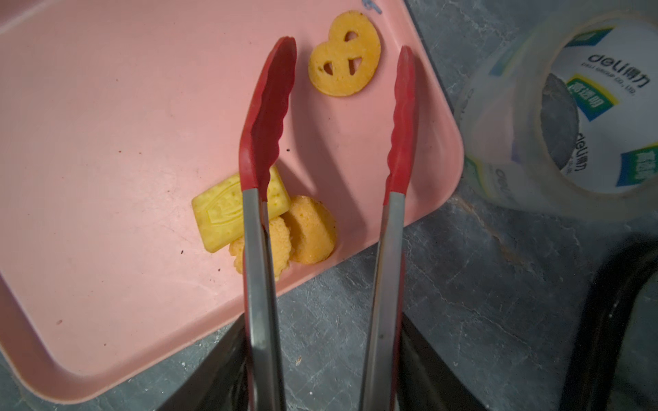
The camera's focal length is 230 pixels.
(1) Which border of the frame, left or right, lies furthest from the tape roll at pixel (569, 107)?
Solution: Left
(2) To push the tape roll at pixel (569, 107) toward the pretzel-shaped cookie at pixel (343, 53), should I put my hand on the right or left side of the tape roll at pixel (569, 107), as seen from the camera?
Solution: Right
